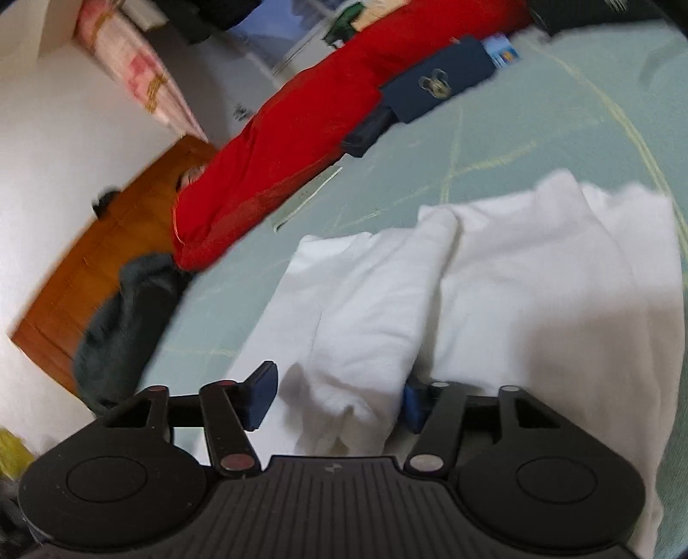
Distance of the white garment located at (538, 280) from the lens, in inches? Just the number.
4.3
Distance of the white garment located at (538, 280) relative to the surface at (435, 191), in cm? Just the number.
16.6
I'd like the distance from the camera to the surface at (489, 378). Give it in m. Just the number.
0.107
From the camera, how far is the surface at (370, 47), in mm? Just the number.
533
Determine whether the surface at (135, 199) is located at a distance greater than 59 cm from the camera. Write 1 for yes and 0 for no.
1
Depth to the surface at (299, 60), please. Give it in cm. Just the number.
207.6
